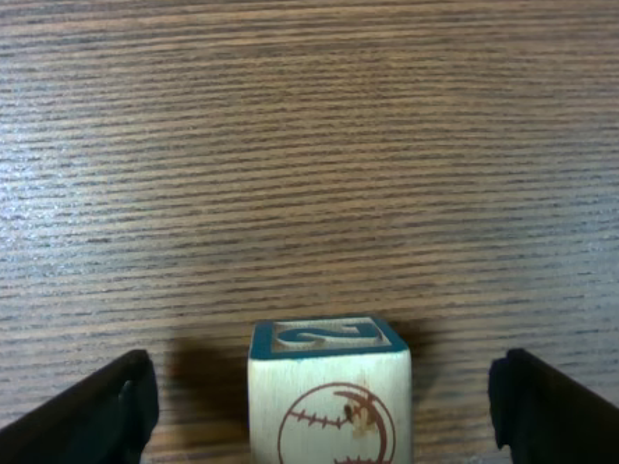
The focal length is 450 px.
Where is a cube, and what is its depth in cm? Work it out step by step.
Position in the image: (331, 401)
Edges: (247, 390), (410, 390)
Size in pixels = 410 - 247 = 163 px
Physical size ≈ 2.9 cm
Distance = focal length · physical size / size in pixels = 450 · 2.9 / 163 = 8.0 cm
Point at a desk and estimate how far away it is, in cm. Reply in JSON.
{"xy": [331, 130], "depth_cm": 10.9}
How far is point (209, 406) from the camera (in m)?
0.106
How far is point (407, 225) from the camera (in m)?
0.111
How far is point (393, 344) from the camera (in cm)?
8.5
